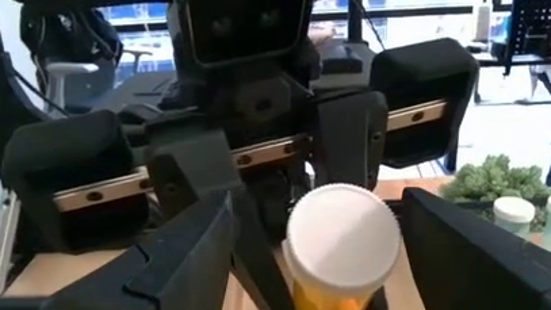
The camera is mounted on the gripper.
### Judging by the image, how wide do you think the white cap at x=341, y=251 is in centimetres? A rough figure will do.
3 centimetres.

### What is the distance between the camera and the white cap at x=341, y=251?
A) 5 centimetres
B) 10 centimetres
B

